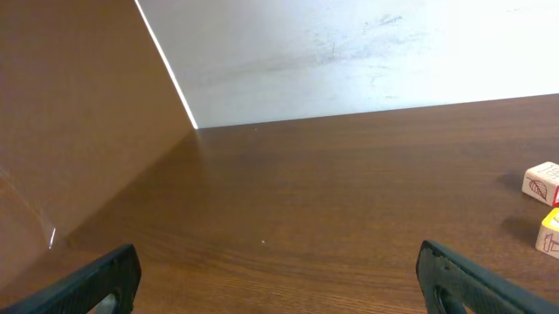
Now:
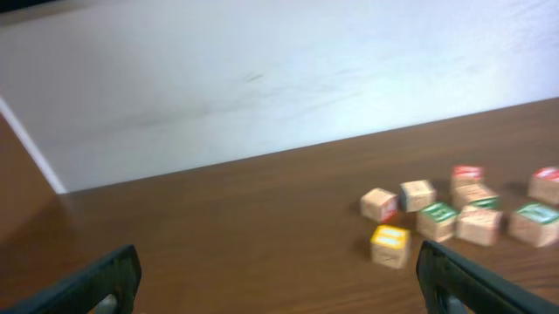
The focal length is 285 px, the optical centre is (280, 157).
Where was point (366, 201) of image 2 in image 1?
[533, 175]
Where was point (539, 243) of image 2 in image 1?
out of view
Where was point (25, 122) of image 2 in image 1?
[175, 62]
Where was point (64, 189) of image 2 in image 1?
[197, 125]
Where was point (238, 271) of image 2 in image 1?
[359, 223]
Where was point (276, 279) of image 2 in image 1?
[401, 240]
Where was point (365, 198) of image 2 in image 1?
[532, 172]
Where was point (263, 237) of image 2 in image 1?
[387, 195]
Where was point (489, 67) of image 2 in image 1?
out of view
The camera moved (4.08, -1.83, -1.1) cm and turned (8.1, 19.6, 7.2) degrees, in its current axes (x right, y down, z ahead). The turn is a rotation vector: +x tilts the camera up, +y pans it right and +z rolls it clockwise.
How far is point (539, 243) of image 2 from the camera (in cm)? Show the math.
Same point in image 1: out of view, so can't triangulate
Estimated depth ≈ 29.2 cm
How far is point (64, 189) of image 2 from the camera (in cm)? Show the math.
Same point in image 1: (197, 125)
Lens distortion: small
With the camera's turn undone = (197, 125) rotated by (-8.1, -19.6, -7.2) degrees = (73, 183)
Parallax in x = 73 - 64 = 9 px, too small to triangulate
Estimated depth ≈ 68.4 cm
